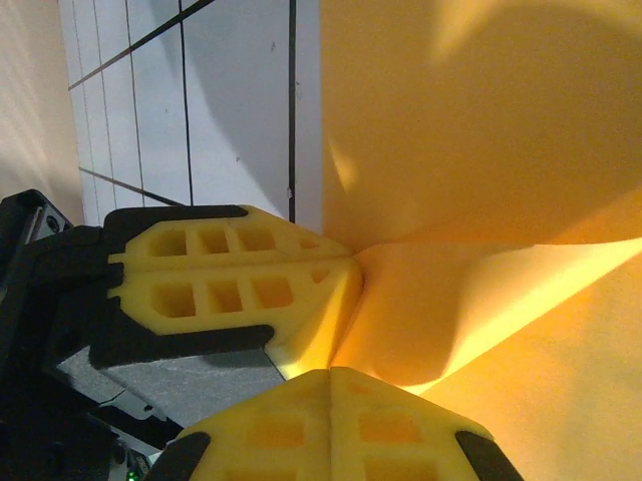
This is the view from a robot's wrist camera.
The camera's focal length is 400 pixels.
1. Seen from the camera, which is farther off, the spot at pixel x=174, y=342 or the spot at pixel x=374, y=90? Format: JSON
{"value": "spot at pixel x=374, y=90"}
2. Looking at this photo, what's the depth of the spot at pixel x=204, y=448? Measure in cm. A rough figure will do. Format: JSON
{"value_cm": 6}
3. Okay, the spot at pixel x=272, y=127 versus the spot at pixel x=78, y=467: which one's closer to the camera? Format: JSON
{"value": "spot at pixel x=78, y=467"}
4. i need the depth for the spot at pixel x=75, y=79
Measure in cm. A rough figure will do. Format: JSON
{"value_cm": 46}
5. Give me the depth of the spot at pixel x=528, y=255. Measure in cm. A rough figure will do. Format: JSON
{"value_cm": 7}
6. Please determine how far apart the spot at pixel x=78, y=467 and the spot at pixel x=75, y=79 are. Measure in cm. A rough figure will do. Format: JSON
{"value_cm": 50}
